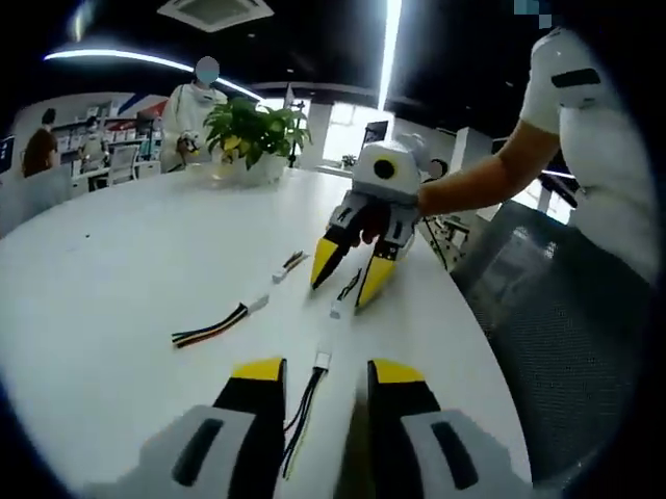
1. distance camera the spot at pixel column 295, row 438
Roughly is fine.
The estimated depth of the spot at pixel column 295, row 438 from the camera is 9 cm.
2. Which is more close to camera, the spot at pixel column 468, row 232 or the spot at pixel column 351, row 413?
Between the spot at pixel column 351, row 413 and the spot at pixel column 468, row 232, the nearer to the camera turns out to be the spot at pixel column 351, row 413.
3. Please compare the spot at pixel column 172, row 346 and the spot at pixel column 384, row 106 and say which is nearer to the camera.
From the camera's viewpoint, the closer of the spot at pixel column 172, row 346 and the spot at pixel column 384, row 106 is the spot at pixel column 172, row 346.
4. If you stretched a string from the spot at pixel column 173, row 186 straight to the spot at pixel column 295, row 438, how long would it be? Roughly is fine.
The distance separating the spot at pixel column 173, row 186 and the spot at pixel column 295, row 438 is roughly 79 cm.
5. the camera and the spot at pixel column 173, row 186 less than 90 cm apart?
yes
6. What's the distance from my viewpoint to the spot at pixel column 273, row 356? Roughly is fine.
The distance from the camera to the spot at pixel column 273, row 356 is 14 cm.
